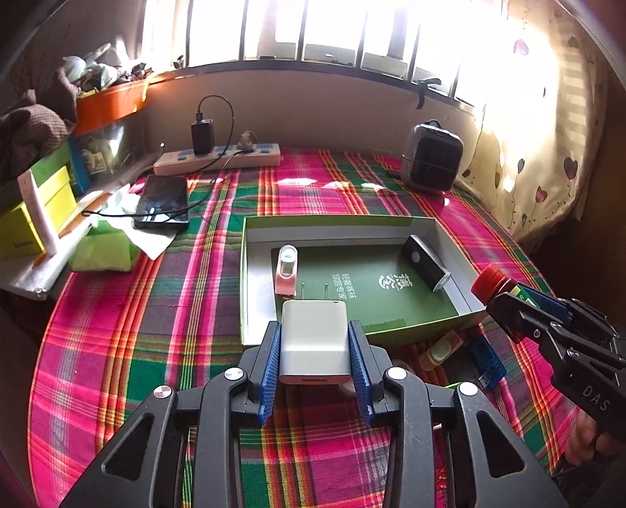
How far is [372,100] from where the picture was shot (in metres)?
0.47

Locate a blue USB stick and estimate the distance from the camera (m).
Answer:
[486,362], 0.174 m

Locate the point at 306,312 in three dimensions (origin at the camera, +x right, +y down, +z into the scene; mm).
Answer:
(-3, 23, 116)

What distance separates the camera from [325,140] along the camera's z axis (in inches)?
21.36

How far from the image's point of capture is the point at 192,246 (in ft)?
0.83

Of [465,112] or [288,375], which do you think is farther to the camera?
[465,112]

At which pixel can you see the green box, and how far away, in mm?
(250, 273), 232 mm

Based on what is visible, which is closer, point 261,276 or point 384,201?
point 261,276

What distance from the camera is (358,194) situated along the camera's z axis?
0.38m

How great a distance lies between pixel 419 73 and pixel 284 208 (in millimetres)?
530

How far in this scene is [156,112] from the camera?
42.6cm

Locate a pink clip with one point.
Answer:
(286, 269)

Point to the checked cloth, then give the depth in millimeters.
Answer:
(116,331), 164 millimeters

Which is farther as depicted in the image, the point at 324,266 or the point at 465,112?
the point at 465,112

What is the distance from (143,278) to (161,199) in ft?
0.42

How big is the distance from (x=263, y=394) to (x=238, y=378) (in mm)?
11

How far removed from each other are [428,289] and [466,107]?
61.1 centimetres

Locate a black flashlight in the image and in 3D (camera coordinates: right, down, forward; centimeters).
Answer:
(424,261), at (12.4, -0.5, 24.5)

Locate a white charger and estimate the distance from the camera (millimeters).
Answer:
(315, 337), 106 millimeters

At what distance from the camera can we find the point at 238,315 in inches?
7.89

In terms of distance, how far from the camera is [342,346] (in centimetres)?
10.3

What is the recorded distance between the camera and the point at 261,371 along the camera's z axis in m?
0.08

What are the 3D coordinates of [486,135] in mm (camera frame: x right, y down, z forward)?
(491, -366, 470)
